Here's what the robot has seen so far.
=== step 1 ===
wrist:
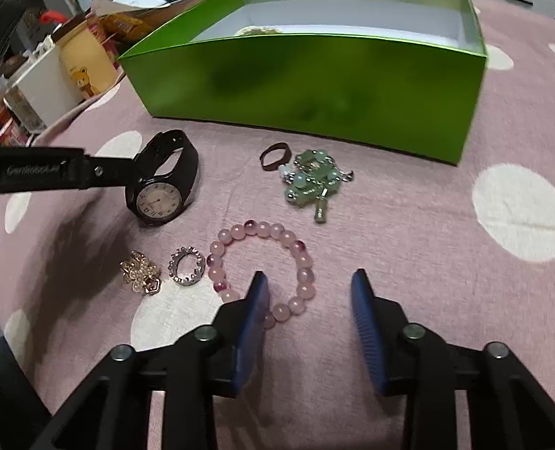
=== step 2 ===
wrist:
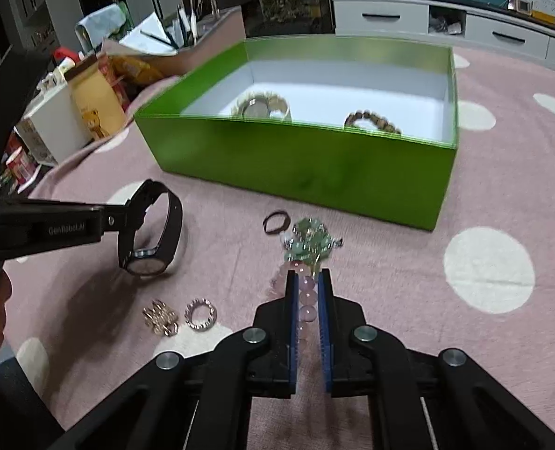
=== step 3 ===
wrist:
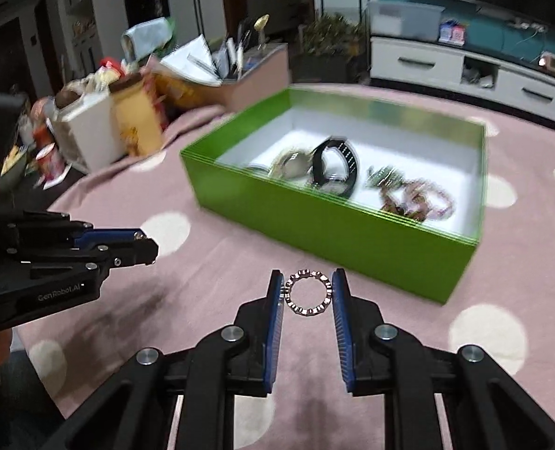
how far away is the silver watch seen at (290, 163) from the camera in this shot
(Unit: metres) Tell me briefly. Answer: I'd say 0.314 m.
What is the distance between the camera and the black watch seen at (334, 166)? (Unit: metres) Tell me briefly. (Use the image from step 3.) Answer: Close to 0.342 m.
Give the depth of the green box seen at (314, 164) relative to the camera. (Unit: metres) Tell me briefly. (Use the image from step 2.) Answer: Roughly 0.182 m.
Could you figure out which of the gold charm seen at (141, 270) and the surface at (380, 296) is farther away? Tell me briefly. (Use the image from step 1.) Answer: The gold charm seen at (141, 270) is further away.
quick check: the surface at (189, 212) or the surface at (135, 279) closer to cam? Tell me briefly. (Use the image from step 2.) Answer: The surface at (135, 279) is in front.
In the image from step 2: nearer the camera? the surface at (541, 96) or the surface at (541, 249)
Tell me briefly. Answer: Pretty sure it's the surface at (541, 249).
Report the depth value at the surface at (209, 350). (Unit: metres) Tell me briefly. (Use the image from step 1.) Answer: 0.076 m, roughly.
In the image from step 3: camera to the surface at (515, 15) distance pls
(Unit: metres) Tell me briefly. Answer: I'd say 0.959 m.
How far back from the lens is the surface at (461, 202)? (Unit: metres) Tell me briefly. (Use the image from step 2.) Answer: Around 0.189 m.
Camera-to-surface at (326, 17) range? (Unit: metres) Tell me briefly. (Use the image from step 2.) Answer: The surface at (326, 17) sits about 1.557 m away.
